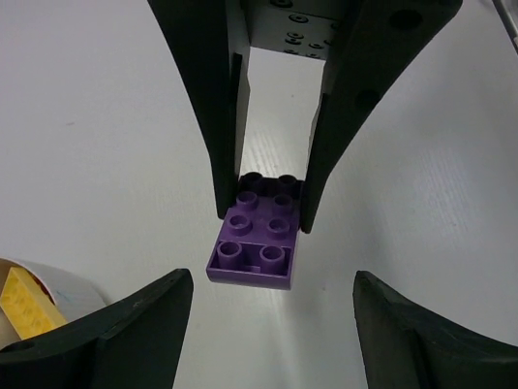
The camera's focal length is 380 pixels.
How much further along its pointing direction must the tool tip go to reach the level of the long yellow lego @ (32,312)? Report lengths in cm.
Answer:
3.9 cm along the approach axis.
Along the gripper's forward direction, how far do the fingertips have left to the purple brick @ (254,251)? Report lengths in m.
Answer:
Something like 0.006 m.
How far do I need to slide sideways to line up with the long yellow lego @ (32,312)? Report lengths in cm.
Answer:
Should be 16.9 cm left.
